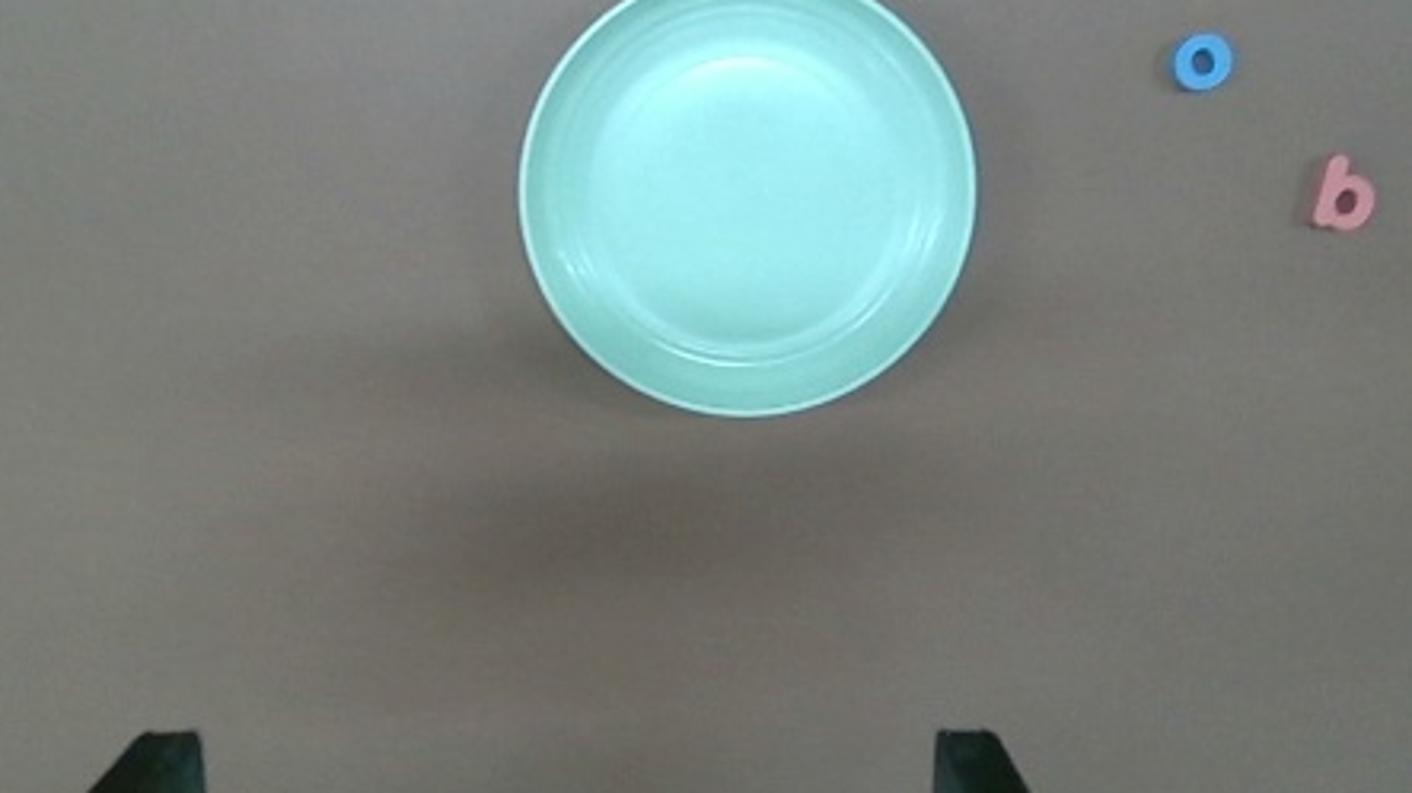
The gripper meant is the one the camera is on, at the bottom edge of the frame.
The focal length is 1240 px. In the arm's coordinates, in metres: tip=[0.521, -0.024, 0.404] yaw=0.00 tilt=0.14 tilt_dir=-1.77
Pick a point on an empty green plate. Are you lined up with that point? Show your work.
Empty green plate: at (747, 189)
Spot straight below the gripper: (653, 225)
Offset right in the image ≈ 0.042 m
Offset up in the image ≈ 0.015 m
Image right, in the arm's axes = (cos(yaw), sin(yaw)) = (cos(0.00), sin(0.00)) = (1.000, 0.000)
Image up, in the arm's axes = (-sin(yaw), cos(yaw)) = (0.000, 1.000)
Move = offset right × image right + offset up × image up = 0.042 × (1.000, 0.000) + 0.015 × (0.000, 1.000) = (0.042, 0.015) m
Target = tip + move = (0.521, -0.024) + (0.042, 0.015) = (0.563, -0.009) m
Distance to move = √(0.042² + 0.015²) = 0.045 m
Lined up (within 0.02 m)? 0.045 ≥ 0.02, so no
